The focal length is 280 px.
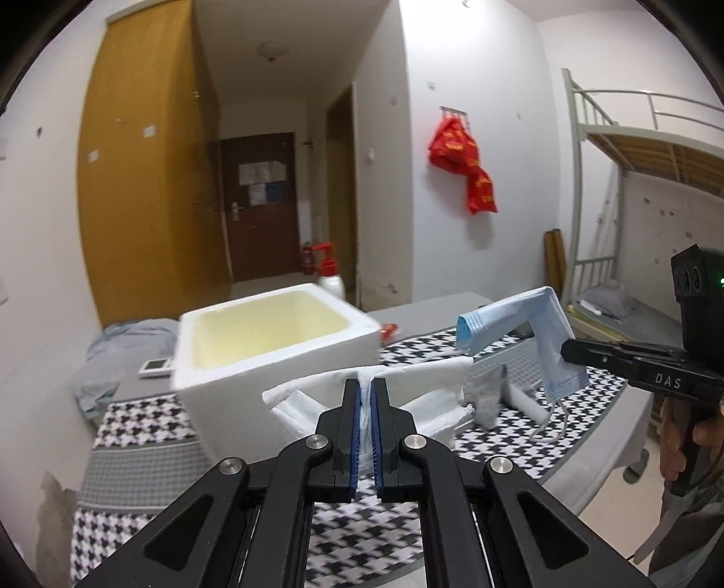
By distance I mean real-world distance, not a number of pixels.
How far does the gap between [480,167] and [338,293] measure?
5.153 feet

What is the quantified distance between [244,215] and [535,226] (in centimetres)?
343.4

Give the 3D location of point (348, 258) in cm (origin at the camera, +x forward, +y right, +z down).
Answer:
(295.2, -17.1, -60.0)

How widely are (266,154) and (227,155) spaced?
55.3cm

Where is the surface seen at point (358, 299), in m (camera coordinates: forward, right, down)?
(2.451, -0.049, -0.134)

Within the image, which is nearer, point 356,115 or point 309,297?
point 309,297

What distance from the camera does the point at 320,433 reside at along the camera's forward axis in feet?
0.277

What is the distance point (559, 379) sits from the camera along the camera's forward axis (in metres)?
0.179

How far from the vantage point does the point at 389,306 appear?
193.9 centimetres

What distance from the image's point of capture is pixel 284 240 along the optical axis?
146.65 inches

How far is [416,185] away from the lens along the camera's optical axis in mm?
1375

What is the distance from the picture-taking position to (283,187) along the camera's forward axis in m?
3.439

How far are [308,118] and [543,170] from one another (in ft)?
9.685

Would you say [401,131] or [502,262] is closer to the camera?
[401,131]

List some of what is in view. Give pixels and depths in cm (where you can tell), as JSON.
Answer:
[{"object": "table", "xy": [135, 434]}, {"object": "white mask", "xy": [407, 384], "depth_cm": 13.6}, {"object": "pump bottle", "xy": [330, 275], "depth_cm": 44.8}, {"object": "white foam box", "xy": [271, 344]}]

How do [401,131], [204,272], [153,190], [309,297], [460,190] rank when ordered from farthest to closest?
[204,272] > [460,190] > [401,131] > [153,190] > [309,297]

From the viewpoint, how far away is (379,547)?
188 millimetres

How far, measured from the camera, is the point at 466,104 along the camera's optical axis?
127.9cm
